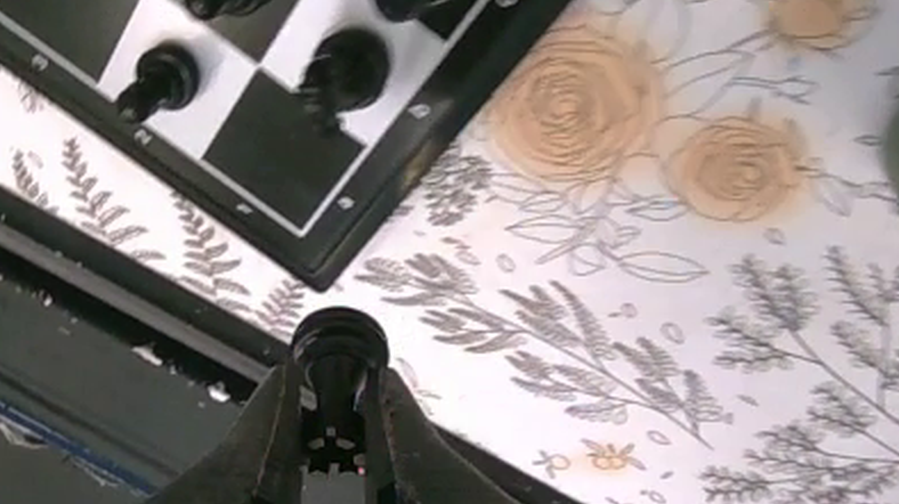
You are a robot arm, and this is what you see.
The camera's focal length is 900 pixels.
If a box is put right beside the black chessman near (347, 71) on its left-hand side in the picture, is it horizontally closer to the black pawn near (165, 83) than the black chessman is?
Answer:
Yes
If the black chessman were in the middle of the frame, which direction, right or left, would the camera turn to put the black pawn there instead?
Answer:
Left
